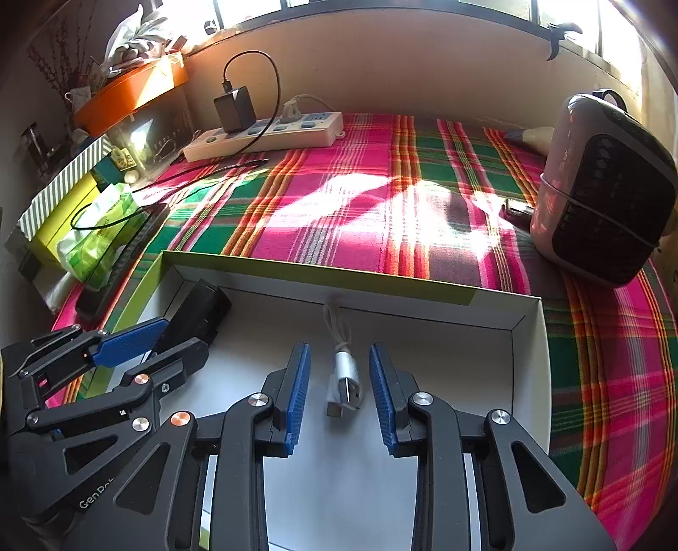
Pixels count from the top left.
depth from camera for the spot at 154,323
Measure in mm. 132mm
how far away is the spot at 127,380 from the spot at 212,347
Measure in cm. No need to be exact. 7cm
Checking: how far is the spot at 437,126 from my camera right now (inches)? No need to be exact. 12in
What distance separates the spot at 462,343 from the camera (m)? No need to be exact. 0.13m
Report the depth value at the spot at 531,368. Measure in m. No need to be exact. 0.10m
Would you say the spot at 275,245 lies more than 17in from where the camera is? No
